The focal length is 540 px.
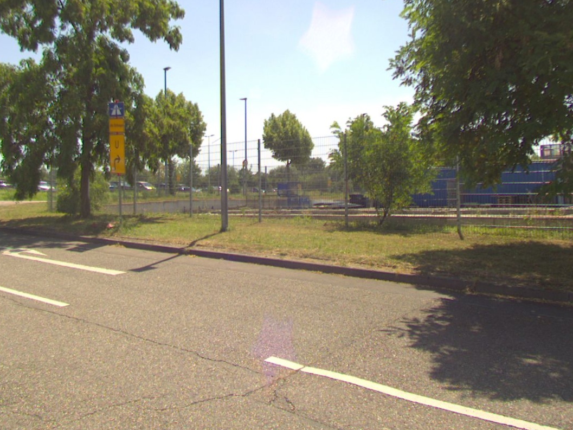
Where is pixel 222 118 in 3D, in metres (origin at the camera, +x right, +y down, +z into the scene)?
(-1.44, -2.09, 11.92)

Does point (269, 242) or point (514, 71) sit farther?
point (269, 242)

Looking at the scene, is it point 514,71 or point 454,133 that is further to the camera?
point 454,133

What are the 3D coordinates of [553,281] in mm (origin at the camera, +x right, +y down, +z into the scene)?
(3508, 830, 7600)

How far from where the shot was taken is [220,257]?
9844 millimetres

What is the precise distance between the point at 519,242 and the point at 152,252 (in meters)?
6.95

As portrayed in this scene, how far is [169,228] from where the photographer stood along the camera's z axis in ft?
47.1

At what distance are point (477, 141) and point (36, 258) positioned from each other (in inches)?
327

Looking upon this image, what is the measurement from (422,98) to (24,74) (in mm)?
12217

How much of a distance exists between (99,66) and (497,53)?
36.4 ft

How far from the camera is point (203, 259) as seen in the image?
9.54 meters

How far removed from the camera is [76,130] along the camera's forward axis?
13122 millimetres

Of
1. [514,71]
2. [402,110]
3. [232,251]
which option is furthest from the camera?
[402,110]

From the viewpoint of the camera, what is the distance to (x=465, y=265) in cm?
850

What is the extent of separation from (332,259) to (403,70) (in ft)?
12.1

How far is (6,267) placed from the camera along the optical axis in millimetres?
9208

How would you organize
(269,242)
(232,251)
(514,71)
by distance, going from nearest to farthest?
(514,71) → (232,251) → (269,242)

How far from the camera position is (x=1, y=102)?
1537 cm

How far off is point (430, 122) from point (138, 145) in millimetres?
8409

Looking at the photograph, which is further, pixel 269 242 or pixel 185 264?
pixel 269 242

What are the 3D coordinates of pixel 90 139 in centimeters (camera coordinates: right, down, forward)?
(-500, -185, 1329)

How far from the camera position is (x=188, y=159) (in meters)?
15.4

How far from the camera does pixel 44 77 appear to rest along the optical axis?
14973 mm
